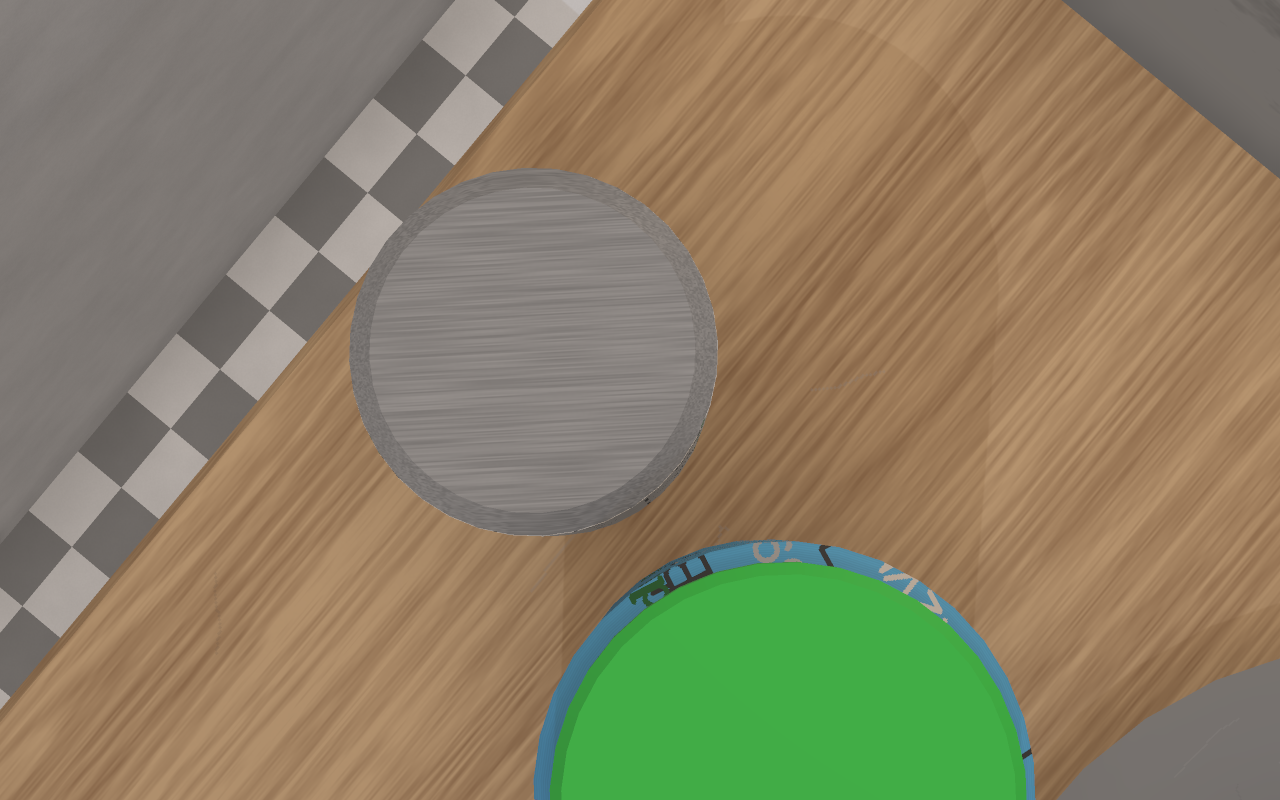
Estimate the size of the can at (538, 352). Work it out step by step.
Actual size ≈ 6.6 cm
Endpoints: (349, 352), (717, 352)
Apparent size = 717 - 349 = 368 px
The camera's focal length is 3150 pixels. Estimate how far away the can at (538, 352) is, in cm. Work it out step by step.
Depth = focal length × actual size / apparent size = 3150 × 6.6 / 368 = 56.5 cm
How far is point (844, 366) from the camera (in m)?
0.681
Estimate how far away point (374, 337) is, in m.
0.560
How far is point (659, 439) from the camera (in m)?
0.559
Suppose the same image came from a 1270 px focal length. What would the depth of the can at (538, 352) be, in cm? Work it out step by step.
Depth = focal length × actual size / apparent size = 1270 × 6.6 / 368 = 22.8 cm
